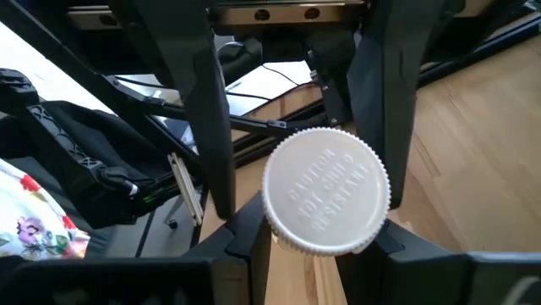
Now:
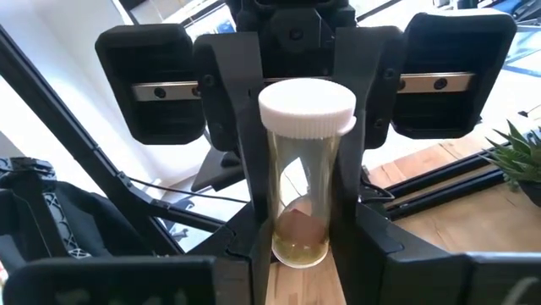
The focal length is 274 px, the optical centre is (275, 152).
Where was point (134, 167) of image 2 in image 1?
hidden
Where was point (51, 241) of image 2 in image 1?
[61, 152]
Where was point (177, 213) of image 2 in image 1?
[172, 108]
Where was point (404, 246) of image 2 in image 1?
on the gripper
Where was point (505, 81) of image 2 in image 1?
out of view
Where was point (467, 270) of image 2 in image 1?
on the gripper
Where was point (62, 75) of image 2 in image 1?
out of view
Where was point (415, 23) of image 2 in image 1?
out of view
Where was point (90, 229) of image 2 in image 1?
[101, 143]
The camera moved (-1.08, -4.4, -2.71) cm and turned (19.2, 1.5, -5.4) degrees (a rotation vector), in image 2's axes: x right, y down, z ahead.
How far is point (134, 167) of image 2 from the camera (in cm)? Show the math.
Same point in image 1: hidden, so can't triangulate
Estimated depth ≈ 337.6 cm
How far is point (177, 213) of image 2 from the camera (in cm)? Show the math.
Same point in image 1: (172, 108)
Lens distortion: small
With the camera's turn undone = (172, 108) rotated by (-19.2, -1.5, 5.4) degrees = (164, 191)
Shift in y = 191 − 213 = -22 px
Pixels from centre = 191 − 152 = 39 px
Depth = (focal length × move down − pixels from centre × move ahead) ÷ shift = (274 × (-4.4) − 39 × (-2.71)) ÷ (-22) = (-1205.6 − (-105.69)) ÷ (-22) = -1099.91 ÷ (-22) = 50.0 cm
